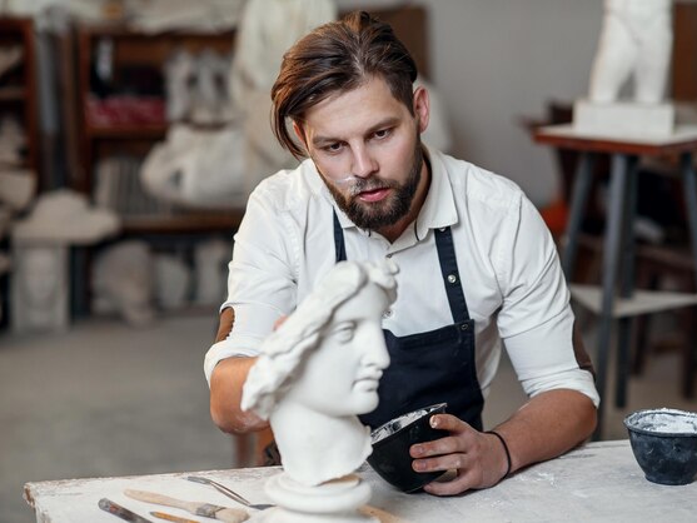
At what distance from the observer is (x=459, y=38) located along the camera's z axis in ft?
24.0

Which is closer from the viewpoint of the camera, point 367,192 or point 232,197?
point 367,192

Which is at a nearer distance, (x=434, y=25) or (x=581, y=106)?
(x=581, y=106)

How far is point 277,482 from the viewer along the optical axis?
1.81 meters

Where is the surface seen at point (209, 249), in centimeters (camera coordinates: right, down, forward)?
(-76, -7, 672)

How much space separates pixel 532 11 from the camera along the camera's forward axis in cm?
739

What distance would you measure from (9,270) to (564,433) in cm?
456

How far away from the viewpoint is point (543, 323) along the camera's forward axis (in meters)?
2.34

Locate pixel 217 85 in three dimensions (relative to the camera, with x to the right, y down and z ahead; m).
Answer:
(-0.72, -0.96, 6.68)

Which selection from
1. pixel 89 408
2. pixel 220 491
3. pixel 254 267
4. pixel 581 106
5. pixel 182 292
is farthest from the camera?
pixel 182 292

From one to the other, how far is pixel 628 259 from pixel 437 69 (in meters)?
3.57

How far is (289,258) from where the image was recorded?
240 cm

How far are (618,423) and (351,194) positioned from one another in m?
2.94

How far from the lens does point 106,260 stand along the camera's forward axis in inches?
259

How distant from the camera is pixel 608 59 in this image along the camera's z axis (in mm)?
3923

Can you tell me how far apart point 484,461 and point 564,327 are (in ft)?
1.37

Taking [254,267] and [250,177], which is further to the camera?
[250,177]

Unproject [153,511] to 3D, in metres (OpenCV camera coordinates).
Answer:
(-0.31, 0.39, 1.91)

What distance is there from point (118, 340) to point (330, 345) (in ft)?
15.0

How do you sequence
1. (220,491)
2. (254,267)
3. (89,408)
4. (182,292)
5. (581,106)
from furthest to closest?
(182,292) → (89,408) → (581,106) → (254,267) → (220,491)

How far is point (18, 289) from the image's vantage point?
625 centimetres

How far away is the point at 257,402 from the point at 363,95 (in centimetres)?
69

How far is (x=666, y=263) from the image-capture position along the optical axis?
16.9ft
